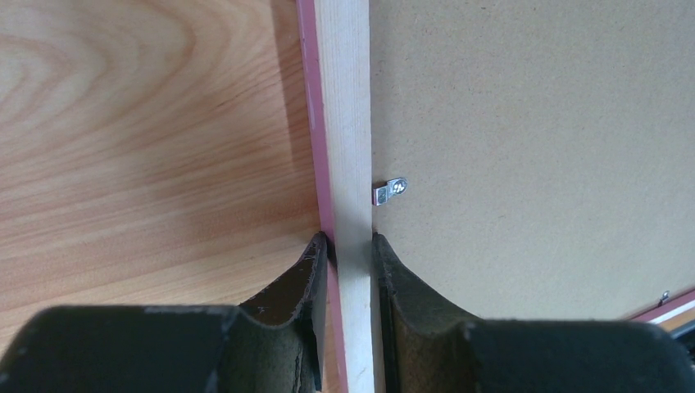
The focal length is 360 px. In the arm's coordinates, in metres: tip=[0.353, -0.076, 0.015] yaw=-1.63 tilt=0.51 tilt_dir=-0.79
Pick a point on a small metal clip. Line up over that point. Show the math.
Small metal clip: at (397, 184)
Spot straight below the gripper: (350, 241)
Offset right in the image ≈ 0.021 m
Offset up in the image ≈ 0.022 m
Image right, in the arm's axes = (cos(yaw), sin(yaw)) = (cos(-1.63), sin(-1.63)) = (-0.059, -0.998)
Image up, in the arm's axes = (-sin(yaw), cos(yaw)) = (0.998, -0.059)
Move = offset right × image right + offset up × image up = 0.021 × (-0.059, -0.998) + 0.022 × (0.998, -0.059) = (0.021, -0.022) m
Target = tip + move = (0.353, -0.076) + (0.021, -0.022) = (0.374, -0.098) m
Distance to move = √(0.021² + (-0.022)²) = 0.030 m
Lined up before the move (within 0.02 m)? 0.030 ≥ 0.02, so no
